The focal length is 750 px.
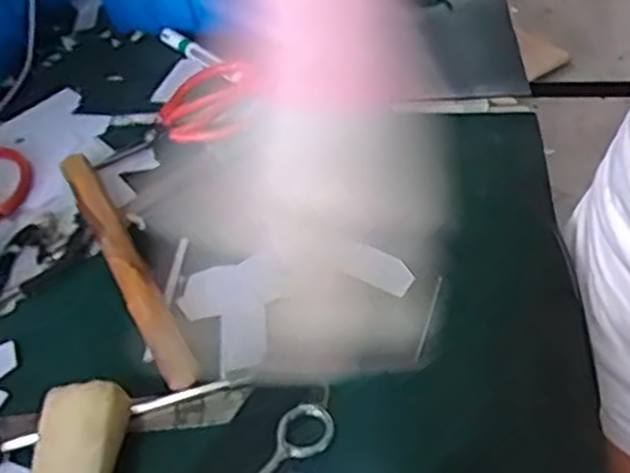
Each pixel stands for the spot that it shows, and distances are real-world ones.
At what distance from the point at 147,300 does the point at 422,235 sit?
0.335 meters

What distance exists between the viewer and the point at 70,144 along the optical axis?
2.157ft

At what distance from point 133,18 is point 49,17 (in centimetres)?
9.8

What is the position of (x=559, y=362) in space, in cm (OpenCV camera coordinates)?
(17.7, 9.2, 52.5)

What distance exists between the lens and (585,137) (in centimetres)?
161.4

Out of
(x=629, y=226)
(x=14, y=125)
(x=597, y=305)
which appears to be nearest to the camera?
(x=629, y=226)

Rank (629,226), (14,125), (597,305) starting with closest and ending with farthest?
(629,226) < (597,305) < (14,125)

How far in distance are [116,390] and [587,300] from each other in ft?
1.005

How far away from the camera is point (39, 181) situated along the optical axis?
0.630m

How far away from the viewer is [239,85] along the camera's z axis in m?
0.691

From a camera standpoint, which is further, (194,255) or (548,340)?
(194,255)

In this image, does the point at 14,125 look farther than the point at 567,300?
Yes

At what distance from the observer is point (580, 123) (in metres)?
1.628

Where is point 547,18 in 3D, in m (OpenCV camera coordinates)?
(0.633, -0.597, 1.951)

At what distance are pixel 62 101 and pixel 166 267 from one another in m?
0.217

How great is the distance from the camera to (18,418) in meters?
0.510

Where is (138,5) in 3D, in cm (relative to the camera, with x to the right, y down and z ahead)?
(-15.5, -21.3, 73.2)

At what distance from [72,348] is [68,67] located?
31.0 cm

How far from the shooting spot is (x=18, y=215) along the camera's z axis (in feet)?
2.013

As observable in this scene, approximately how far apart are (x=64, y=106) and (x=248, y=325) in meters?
0.288

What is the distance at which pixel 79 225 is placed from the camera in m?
0.606

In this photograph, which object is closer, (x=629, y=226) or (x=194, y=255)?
(x=629, y=226)

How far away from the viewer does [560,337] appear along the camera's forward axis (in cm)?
52.4
